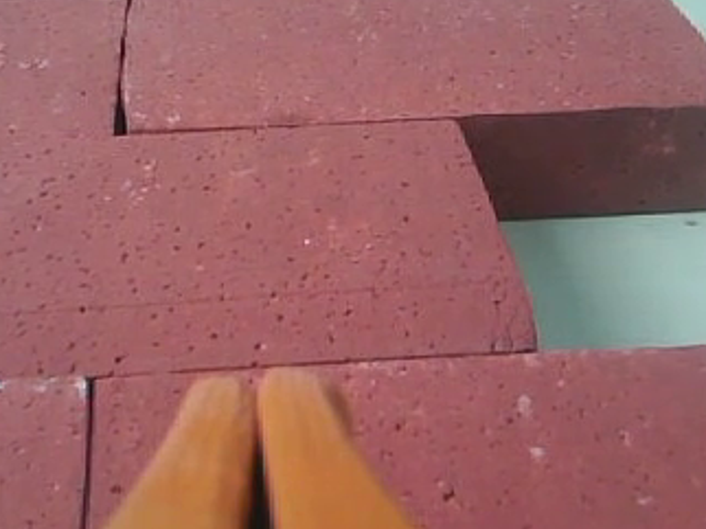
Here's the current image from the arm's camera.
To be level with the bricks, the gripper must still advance 206 millimetres.
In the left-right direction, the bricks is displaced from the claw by 44 millimetres left.
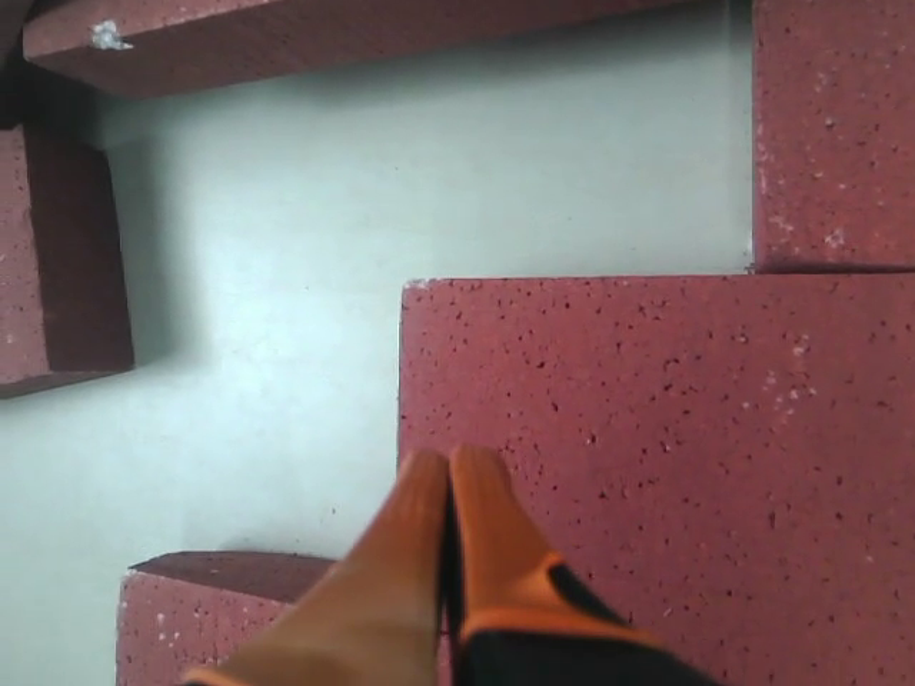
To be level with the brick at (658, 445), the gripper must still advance 83 millimetres.
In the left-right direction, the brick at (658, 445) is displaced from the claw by 62 millimetres right.
